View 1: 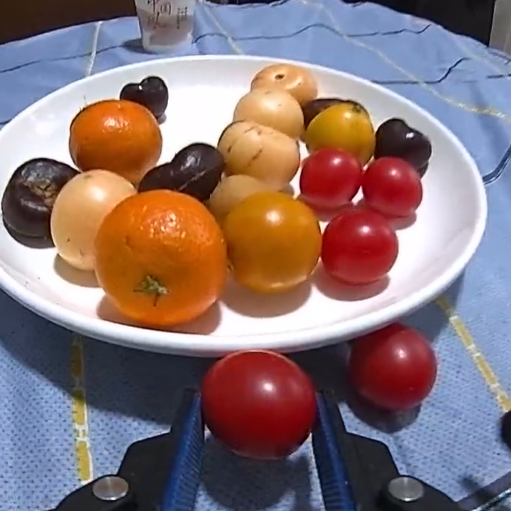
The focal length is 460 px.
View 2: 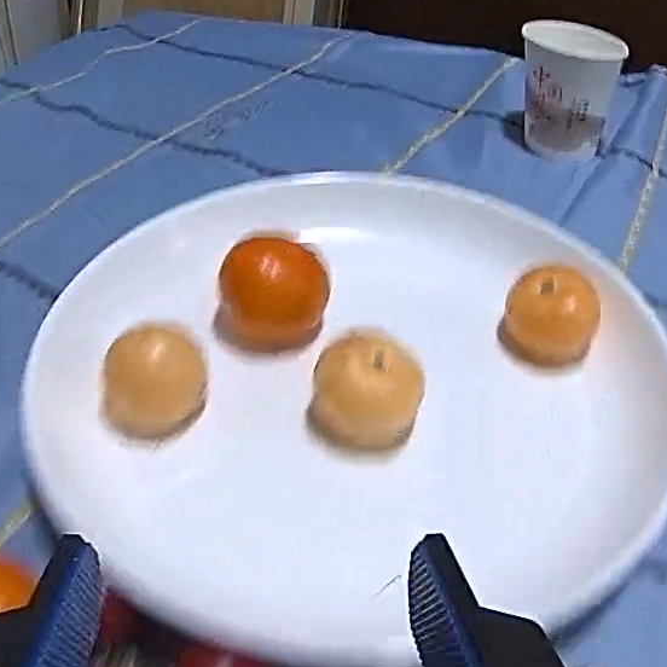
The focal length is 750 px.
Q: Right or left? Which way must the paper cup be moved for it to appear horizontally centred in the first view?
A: right
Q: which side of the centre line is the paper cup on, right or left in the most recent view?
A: right
